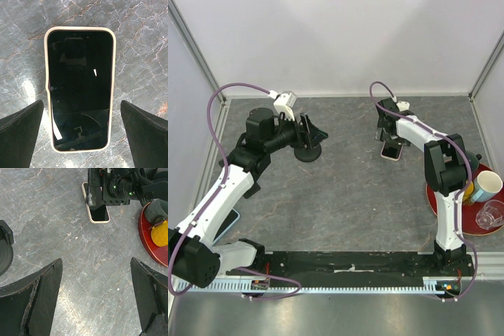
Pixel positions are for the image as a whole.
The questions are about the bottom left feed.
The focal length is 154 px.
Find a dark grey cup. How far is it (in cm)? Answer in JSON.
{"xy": [158, 210], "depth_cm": 57.8}
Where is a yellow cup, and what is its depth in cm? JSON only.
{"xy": [165, 233], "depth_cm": 55.7}
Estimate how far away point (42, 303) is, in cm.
9.7
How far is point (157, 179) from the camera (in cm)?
28.7
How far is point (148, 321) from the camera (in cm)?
9.9
